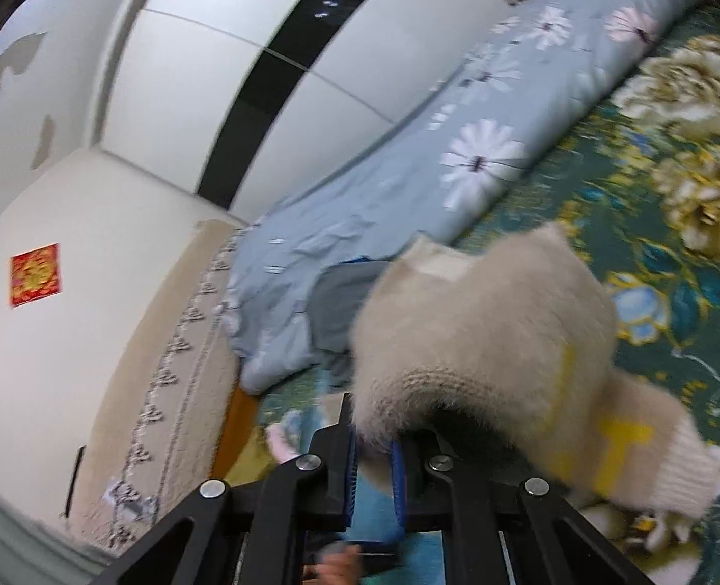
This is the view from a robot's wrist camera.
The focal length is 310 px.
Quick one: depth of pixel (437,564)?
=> Roughly 0.241 metres
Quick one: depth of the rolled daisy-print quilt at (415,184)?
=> Roughly 0.678 metres
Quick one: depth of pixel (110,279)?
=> Roughly 1.231 metres
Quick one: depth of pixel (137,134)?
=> Roughly 1.483 metres
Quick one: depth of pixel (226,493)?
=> Roughly 0.061 metres
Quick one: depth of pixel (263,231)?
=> Roughly 1.240 metres
